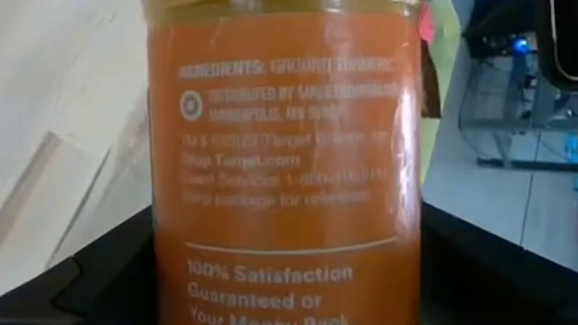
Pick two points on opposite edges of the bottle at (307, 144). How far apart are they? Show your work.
Real size: about 4.1 cm
Endpoints: (151, 144), (418, 144)
Size in the image = 418 - 151 = 267 px
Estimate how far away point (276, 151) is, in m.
0.06
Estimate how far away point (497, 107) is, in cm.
322.9
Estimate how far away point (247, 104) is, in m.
0.06
